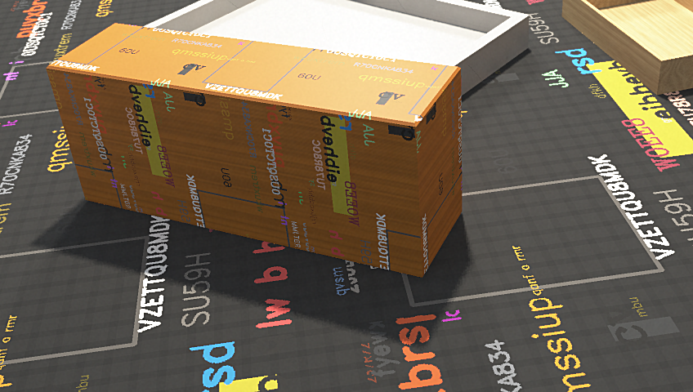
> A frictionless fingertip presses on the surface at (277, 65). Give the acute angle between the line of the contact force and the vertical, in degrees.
0°.
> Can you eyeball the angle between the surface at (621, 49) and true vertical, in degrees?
0°.
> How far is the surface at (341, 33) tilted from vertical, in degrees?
90°.
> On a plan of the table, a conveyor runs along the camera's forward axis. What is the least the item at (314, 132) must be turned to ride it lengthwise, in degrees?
62°.
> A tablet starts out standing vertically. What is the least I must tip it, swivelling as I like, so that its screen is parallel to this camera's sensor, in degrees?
34°.
